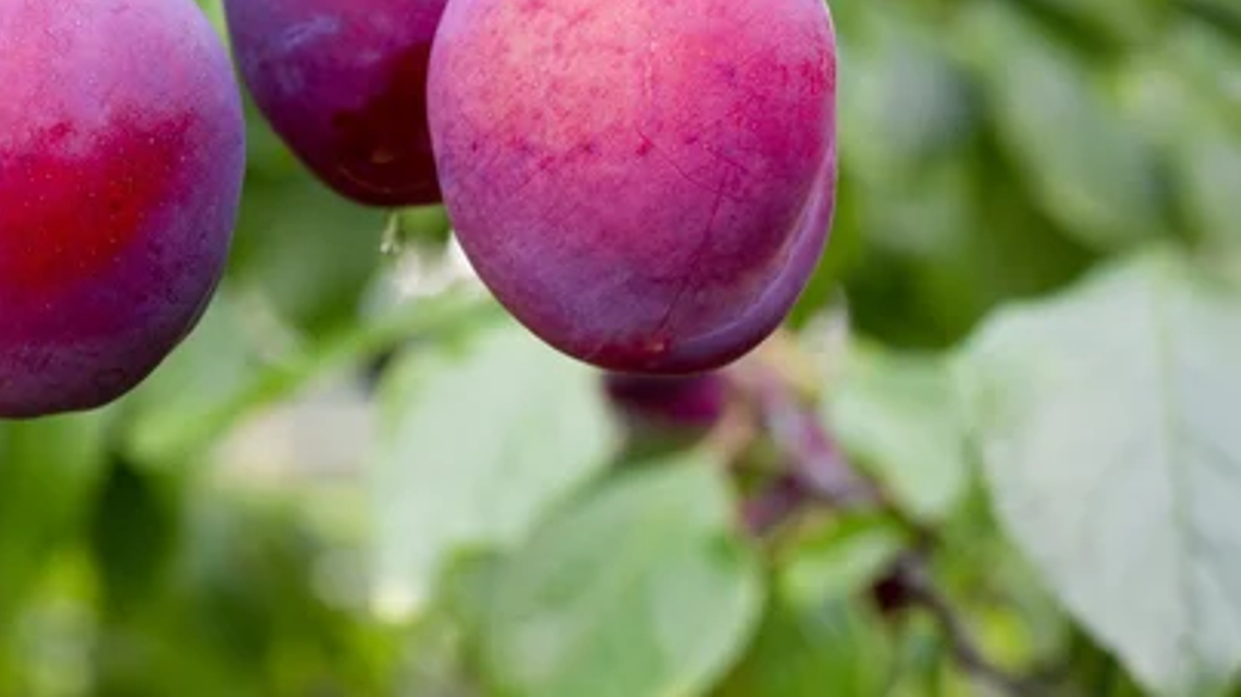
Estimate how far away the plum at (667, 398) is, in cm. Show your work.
Opposite edges: (608, 394), (730, 392)
Physical size ≈ 2.2 cm
Size in pixels = √((730 − 608)² + (394 − 392)²) = 122 px
Focal length ≈ 5760 px
Depth = focal length × physical size ÷ size in pixels = 5760 × 2.2 ÷ 122 = 103.9 cm
